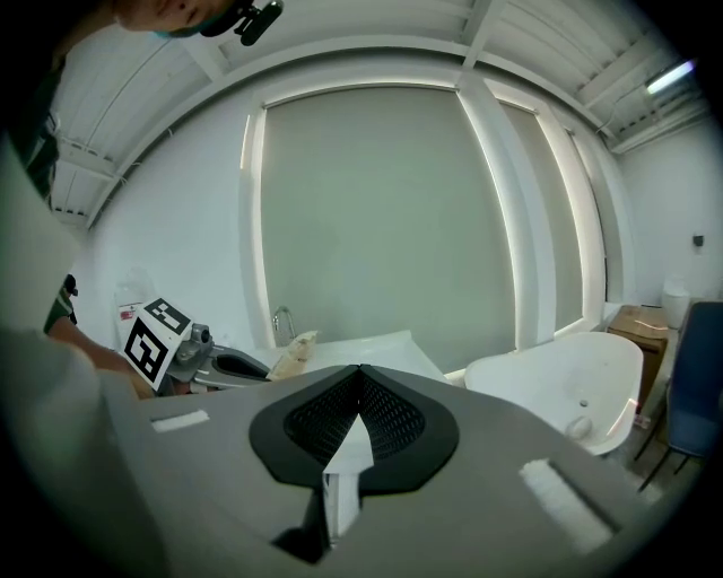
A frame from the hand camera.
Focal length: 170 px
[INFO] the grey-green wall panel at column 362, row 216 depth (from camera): 89.1cm
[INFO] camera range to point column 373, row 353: 71.2cm
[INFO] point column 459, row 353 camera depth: 91.7cm
